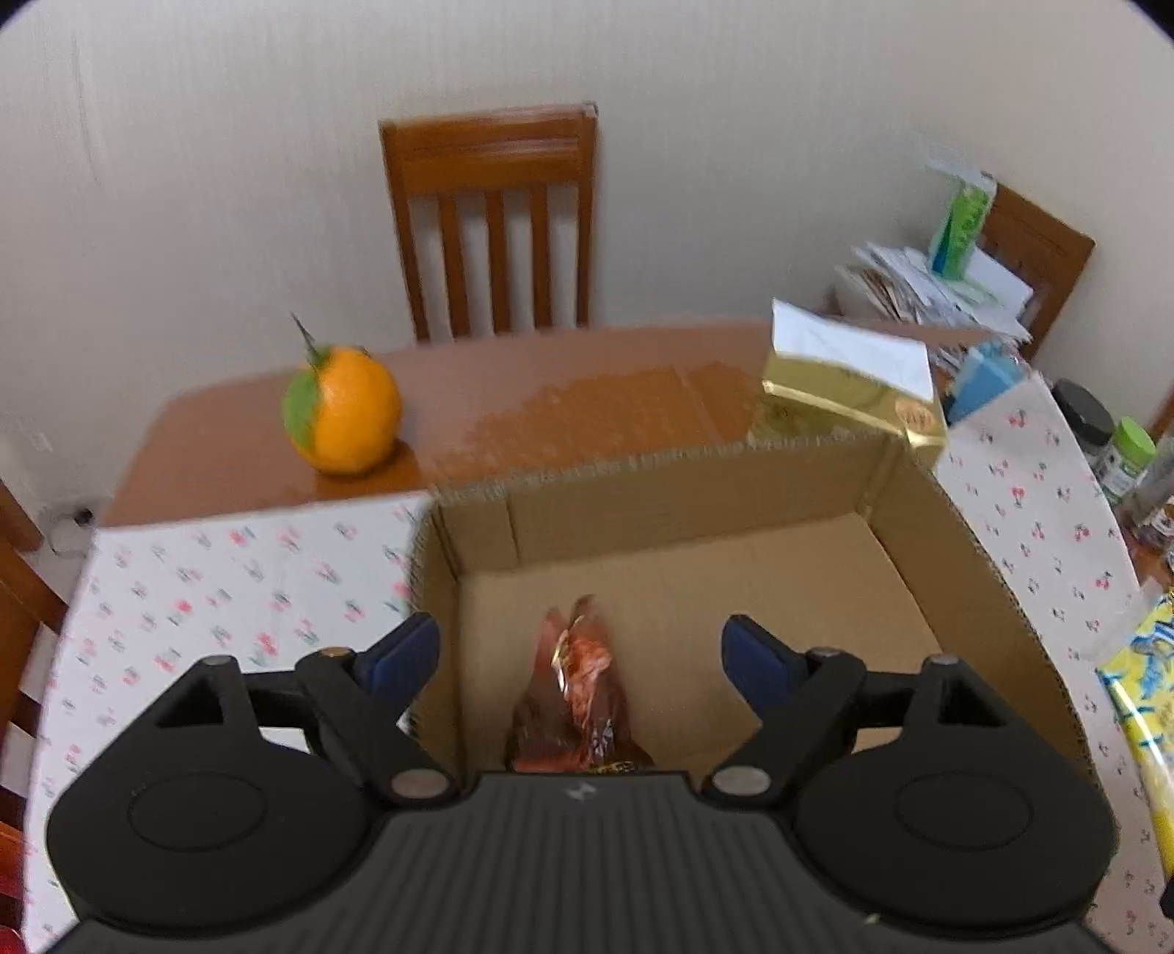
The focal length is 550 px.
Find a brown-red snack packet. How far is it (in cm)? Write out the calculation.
Position in the image: (572, 707)
Edges: (513, 716), (620, 681)
Span in the image = sqrt((620 - 513)**2 + (716 - 681)**2) = 113 px
Physical span ~ 4.5 cm
Distance from the camera = focal length * physical span / span in the image = 550 * 4.5 / 113 = 21.9 cm
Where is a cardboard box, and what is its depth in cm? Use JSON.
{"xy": [833, 541], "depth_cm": 29.8}
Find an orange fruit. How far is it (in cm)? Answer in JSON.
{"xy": [340, 405], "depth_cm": 30.7}
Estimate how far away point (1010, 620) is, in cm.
18.6
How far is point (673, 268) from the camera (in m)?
1.11
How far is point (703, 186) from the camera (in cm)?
97.7
